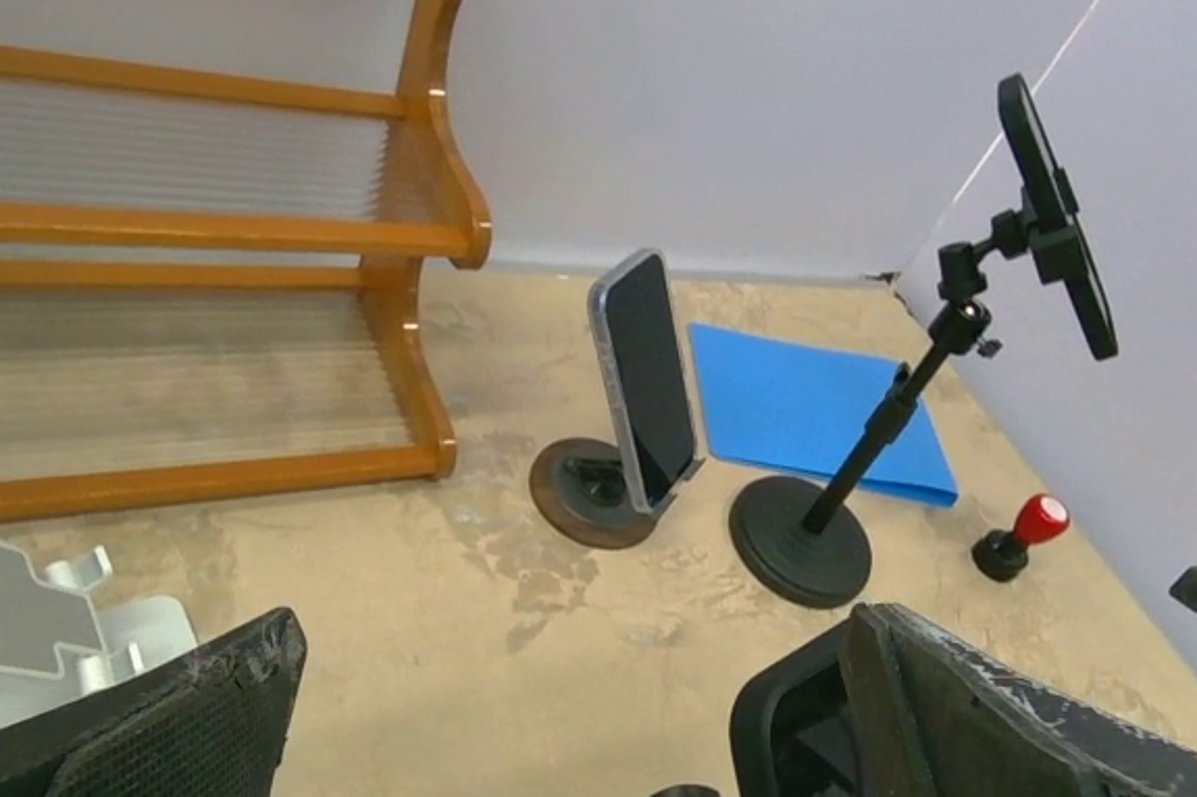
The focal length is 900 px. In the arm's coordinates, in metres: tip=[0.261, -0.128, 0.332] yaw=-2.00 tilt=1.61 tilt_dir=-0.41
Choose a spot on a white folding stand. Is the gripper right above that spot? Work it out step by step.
White folding stand: pixel (9, 644)
Where the gripper would land: below the picture
Gap right in the picture ≈ -0.155 m
Gap up in the picture ≈ 0.102 m
Picture right, in the arm's axes = (cos(yaw), sin(yaw)) = (cos(-2.00), sin(-2.00)) = (-0.416, -0.909)
Picture up, in the arm's axes = (-sin(yaw), cos(yaw)) = (0.909, -0.416)
Move = gap right · picture right + gap up · picture up = -0.155 · (-0.416, -0.909) + 0.102 · (0.909, -0.416) = (0.157, 0.098) m
New position = tip + move = (0.261, -0.128) + (0.157, 0.098) = (0.418, -0.030) m
Distance to move = √(0.157² + 0.098²) = 0.185 m
Lined up (within 0.02 m)? 0.185 ≥ 0.02, so no
